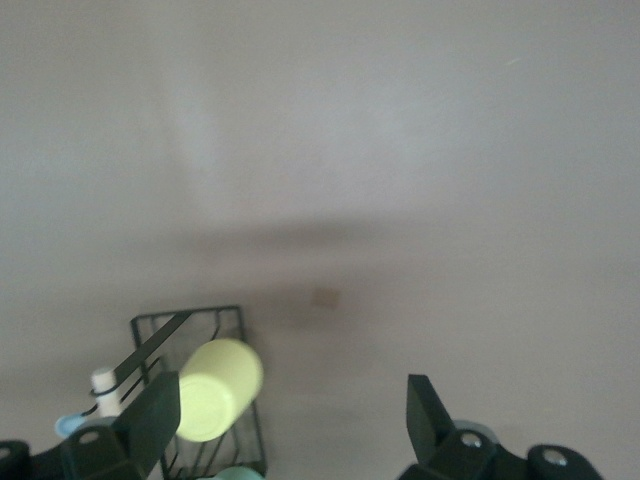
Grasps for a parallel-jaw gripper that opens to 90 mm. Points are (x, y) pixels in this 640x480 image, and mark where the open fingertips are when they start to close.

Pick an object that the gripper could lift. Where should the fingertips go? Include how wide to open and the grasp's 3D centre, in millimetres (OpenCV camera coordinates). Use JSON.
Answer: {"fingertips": [[106, 329], [133, 421]], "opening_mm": 80, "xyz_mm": [-161, 107, 305]}

